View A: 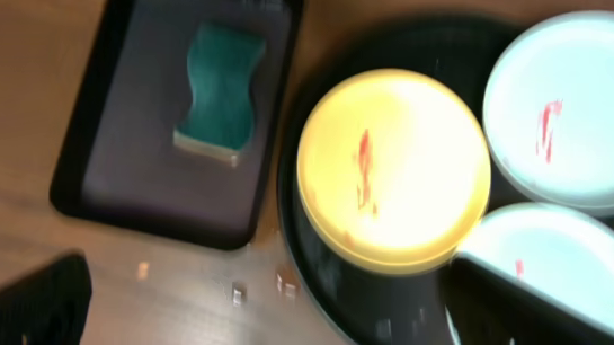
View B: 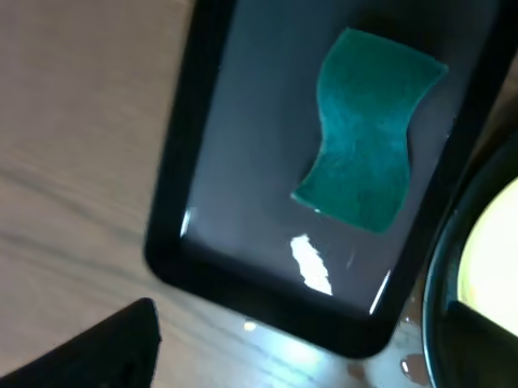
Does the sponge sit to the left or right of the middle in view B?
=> right
